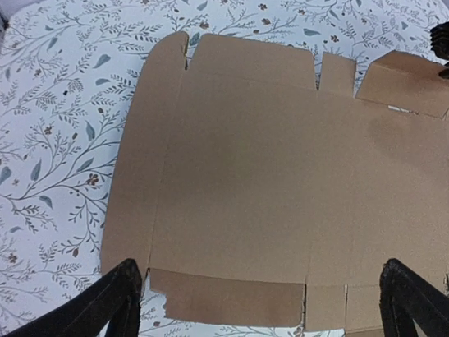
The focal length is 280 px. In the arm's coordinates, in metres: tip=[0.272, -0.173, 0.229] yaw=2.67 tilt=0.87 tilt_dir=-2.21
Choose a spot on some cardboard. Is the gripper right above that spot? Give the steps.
Cardboard: pixel (267, 191)
Where the gripper would land: (222, 261)
Error right in the image ≈ 0.049 m
Error up in the image ≈ 0.084 m
Image right, in the arm's axes = (cos(yaw), sin(yaw)) = (cos(2.67), sin(2.67)) = (-0.891, 0.454)
Image up, in the arm's axes = (-sin(yaw), cos(yaw)) = (-0.454, -0.891)
Move = error right × image right + error up × image up = 0.049 × (-0.891, 0.454) + 0.084 × (-0.454, -0.891) = (-0.082, -0.053) m
New position = tip + move = (0.272, -0.173) + (-0.082, -0.053) = (0.190, -0.226) m
Length of the move = √((-0.082)² + (-0.053)²) = 0.098 m
Lined up (within 0.02 m)? 0.098 ≥ 0.02, so no
